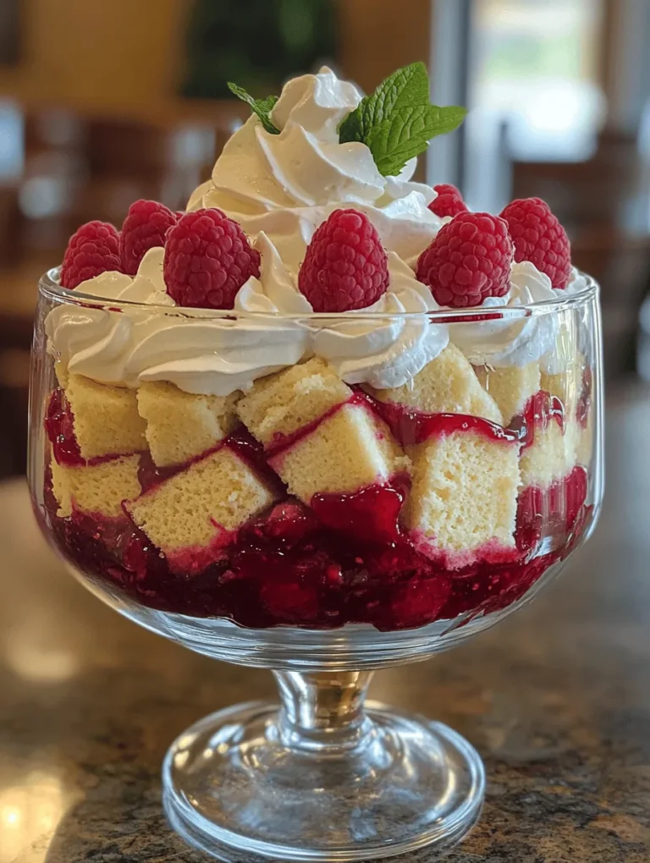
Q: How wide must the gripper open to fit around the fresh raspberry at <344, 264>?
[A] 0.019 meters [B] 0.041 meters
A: [A] 0.019 meters
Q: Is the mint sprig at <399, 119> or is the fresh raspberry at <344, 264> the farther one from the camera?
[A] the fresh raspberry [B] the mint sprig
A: [B] the mint sprig
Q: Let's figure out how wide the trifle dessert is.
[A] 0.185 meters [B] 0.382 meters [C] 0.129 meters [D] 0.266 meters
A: [C] 0.129 meters
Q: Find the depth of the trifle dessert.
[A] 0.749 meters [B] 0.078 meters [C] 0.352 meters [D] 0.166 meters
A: [C] 0.352 meters
